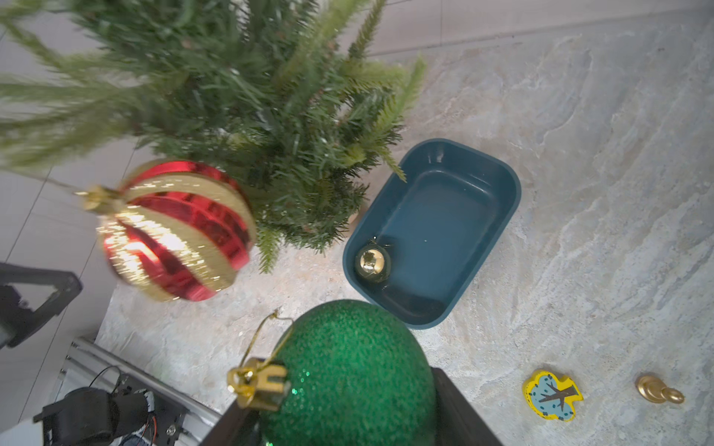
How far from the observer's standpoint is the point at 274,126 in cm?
19.7

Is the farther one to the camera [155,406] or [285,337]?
[155,406]

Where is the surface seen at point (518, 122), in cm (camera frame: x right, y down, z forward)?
(28.0, -17.0, 40.6)

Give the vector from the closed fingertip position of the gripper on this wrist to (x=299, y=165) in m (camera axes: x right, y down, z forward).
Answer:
(-0.038, -0.101, 0.101)

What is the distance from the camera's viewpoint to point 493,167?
346 mm

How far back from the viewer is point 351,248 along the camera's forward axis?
0.38m

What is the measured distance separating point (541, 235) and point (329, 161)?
1.099 feet

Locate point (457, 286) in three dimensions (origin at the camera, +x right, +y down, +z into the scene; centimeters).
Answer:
(15.8, 6.9, 35.5)

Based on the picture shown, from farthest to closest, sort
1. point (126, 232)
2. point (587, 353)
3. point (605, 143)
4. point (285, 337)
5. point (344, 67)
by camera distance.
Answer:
point (605, 143)
point (587, 353)
point (344, 67)
point (126, 232)
point (285, 337)

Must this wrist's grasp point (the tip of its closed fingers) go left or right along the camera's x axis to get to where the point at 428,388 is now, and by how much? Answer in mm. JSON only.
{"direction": "right", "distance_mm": 23}

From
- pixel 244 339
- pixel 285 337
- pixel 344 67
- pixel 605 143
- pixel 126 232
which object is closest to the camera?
pixel 285 337

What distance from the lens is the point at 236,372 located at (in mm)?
67

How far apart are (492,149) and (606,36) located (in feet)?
0.79

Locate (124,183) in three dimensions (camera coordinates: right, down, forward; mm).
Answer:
(-105, -23, 118)

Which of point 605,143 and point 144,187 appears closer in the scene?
point 144,187

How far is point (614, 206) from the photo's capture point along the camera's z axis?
334mm

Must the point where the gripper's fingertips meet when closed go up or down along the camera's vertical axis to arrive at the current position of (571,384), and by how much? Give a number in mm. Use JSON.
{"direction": "down", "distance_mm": 116}

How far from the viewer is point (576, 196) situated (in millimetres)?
352

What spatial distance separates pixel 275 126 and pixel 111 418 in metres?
0.54

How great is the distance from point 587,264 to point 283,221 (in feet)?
1.29

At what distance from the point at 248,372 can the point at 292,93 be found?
183 millimetres

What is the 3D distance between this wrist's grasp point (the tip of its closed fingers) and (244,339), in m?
0.44

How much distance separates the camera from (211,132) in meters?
0.18

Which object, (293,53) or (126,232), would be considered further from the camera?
(293,53)

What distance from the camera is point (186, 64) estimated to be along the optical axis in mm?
158

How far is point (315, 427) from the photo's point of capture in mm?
63

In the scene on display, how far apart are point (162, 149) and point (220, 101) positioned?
49mm
